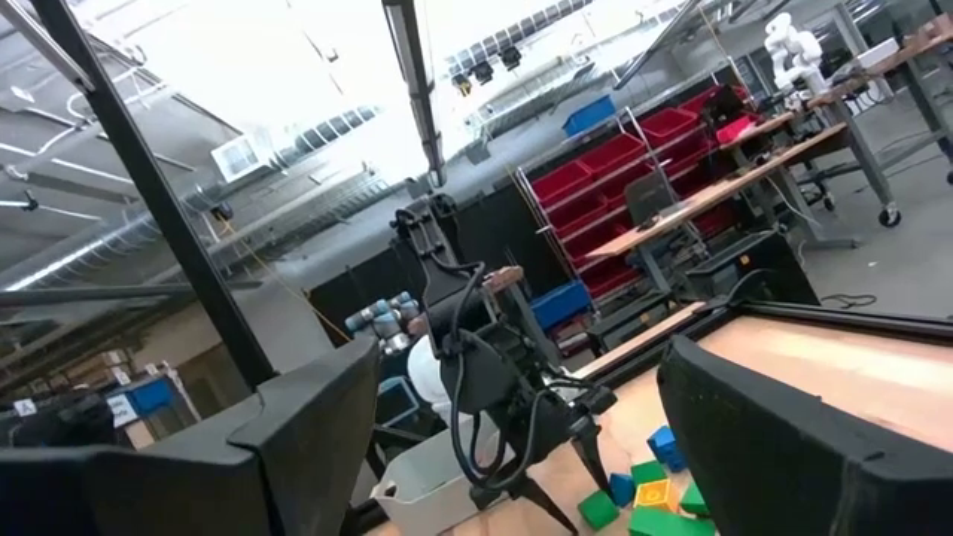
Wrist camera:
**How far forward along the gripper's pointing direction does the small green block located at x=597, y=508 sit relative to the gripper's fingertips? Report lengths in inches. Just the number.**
10.6

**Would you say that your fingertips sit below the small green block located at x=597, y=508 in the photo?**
no

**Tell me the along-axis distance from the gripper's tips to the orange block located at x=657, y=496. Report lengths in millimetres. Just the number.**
241

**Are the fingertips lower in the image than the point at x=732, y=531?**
no

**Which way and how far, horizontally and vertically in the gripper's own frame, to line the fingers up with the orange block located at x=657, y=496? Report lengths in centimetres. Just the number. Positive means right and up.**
[+15.2, -29.2]

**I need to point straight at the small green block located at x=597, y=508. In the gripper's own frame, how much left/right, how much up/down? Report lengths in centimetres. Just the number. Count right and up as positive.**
[+10.8, -33.6]

